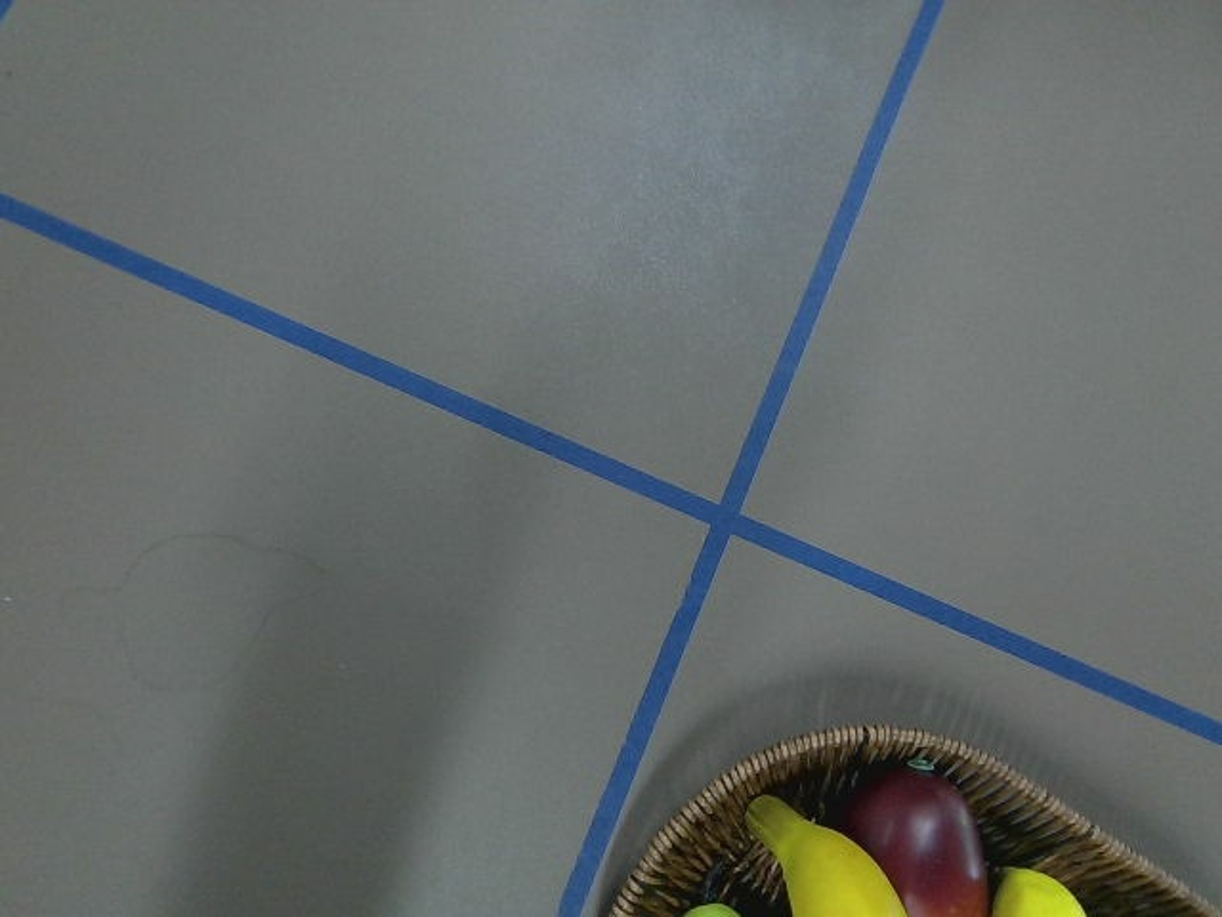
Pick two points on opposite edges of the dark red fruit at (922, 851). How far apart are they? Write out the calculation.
Real size ≈ 4.1 cm
Opposite edges: (889, 878), (971, 814)
Size in pixels = √((971 − 889)² + (878 − 814)²) = 104 px
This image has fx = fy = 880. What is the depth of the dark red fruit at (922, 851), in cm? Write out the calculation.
Depth = focal length × real size ÷ size in pixels = 880 × 4.1 ÷ 104 = 34.7 cm
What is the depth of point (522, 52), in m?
0.423
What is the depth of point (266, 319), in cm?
39.3
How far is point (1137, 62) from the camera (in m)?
0.457
